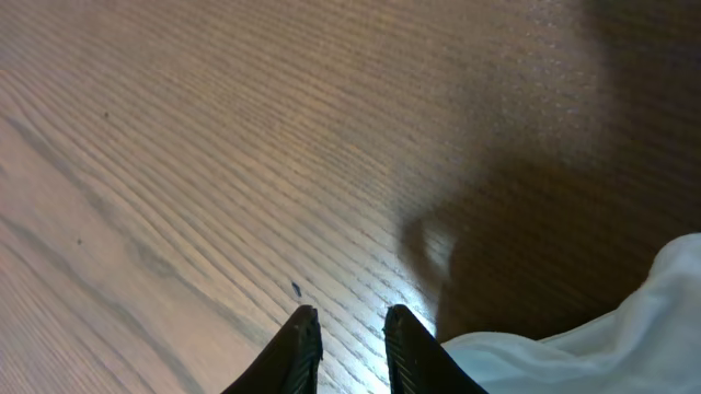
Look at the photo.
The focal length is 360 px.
Q1. Does the white fabric at (x=631, y=354) lie left or right of the jaws?
A1. Right

